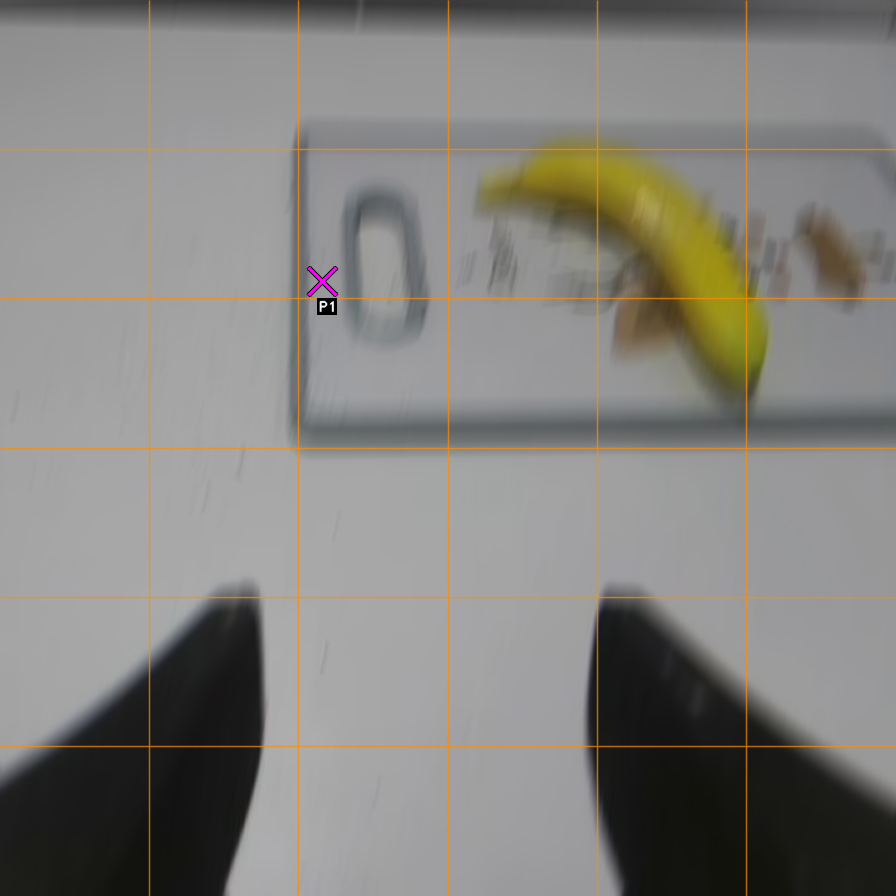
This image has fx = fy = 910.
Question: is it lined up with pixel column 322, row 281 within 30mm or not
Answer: Nope.

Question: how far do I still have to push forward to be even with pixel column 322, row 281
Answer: Roughly 365mm.

